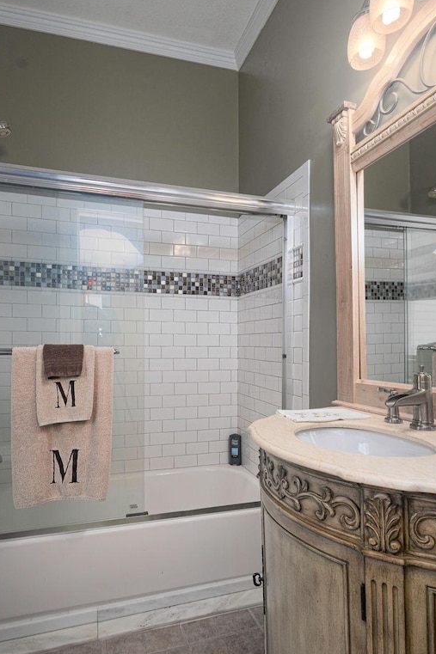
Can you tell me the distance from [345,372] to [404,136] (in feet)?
2.78

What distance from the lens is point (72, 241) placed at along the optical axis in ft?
6.03

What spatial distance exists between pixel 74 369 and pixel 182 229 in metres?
1.46

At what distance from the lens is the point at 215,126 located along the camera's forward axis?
2.90 metres

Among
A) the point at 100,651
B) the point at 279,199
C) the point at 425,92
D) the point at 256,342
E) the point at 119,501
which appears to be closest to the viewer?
the point at 425,92

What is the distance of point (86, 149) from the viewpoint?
259 cm

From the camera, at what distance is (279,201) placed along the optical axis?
2035mm

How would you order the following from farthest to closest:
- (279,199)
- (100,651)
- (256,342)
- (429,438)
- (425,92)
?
(256,342) > (279,199) > (100,651) > (425,92) > (429,438)

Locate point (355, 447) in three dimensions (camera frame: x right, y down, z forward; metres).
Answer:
(0.41, 0.36, 1.21)

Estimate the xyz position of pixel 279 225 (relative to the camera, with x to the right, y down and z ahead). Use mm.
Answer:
(340, -556, 2242)

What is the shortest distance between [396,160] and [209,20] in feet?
6.20

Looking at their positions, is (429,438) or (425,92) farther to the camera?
(425,92)

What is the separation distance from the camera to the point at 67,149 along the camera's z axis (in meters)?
2.55

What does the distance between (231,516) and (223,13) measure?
9.32ft

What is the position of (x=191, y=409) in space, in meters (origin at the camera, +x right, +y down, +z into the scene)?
(-0.18, 0.57, 2.80)

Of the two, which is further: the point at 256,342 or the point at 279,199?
the point at 256,342

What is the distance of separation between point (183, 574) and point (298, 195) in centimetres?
187

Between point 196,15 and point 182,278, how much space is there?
1.60 metres

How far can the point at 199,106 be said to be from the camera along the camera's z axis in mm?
2853

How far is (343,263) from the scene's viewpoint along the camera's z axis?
1.62 m

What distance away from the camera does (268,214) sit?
2.07m

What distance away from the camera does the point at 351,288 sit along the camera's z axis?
157 cm
